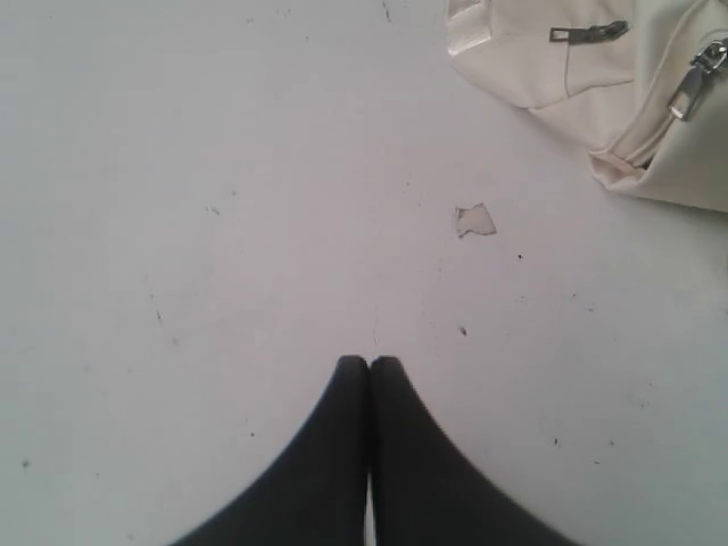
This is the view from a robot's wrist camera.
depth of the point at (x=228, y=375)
24.4 centimetres
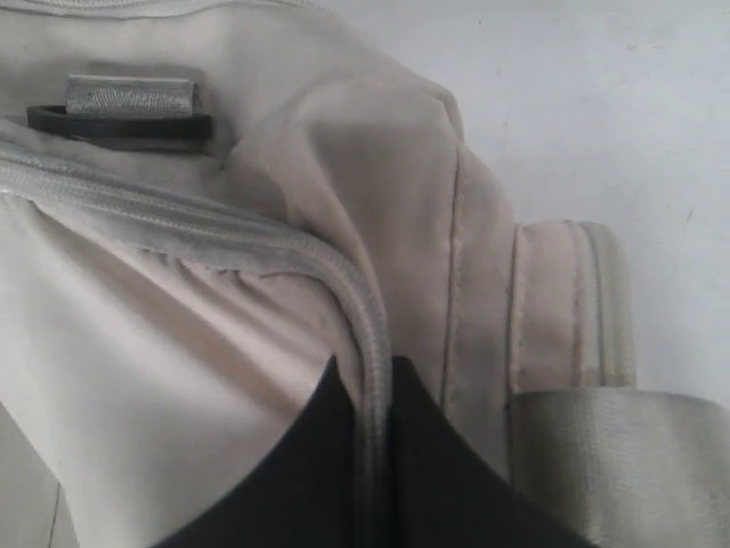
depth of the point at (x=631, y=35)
31.0 centimetres
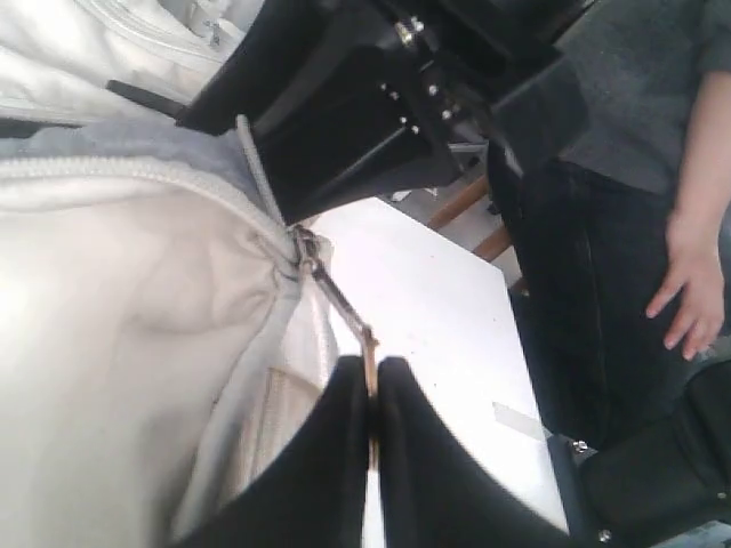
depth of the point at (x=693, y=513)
38.6 centimetres
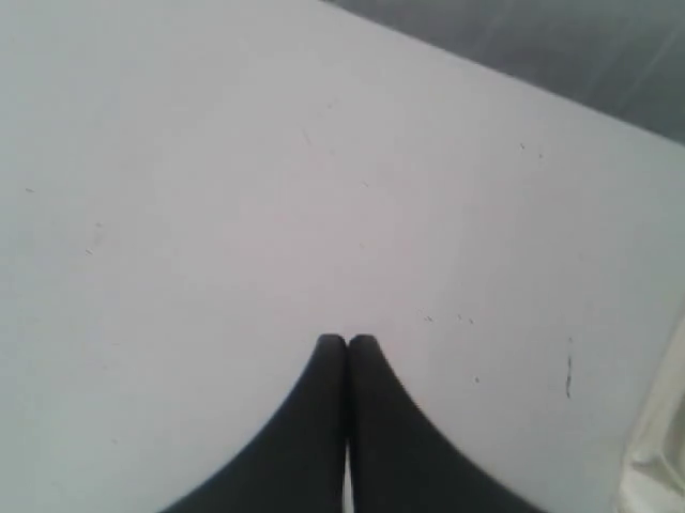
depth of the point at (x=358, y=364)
10.0 centimetres
